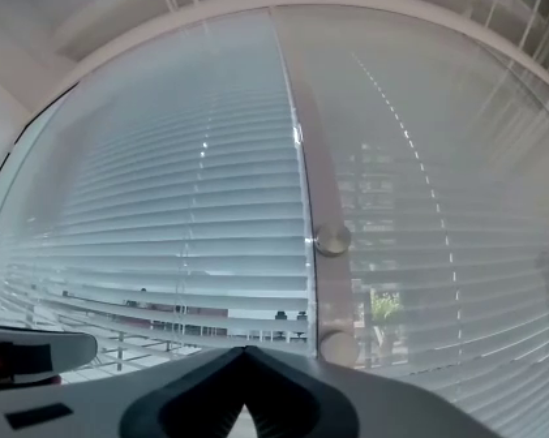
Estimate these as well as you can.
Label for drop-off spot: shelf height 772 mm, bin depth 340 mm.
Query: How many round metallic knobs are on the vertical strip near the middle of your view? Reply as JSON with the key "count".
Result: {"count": 2}
Query: I want to know how far the surface at [192, 138] is from the camera.
Result: 337 mm.
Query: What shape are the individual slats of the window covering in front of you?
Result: The slats are long, thin, flat strips.
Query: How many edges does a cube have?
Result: A cube has twelve edges.
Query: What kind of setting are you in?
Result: You are indoors, facing glass panels with blinds.
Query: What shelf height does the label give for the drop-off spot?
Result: 772 mm
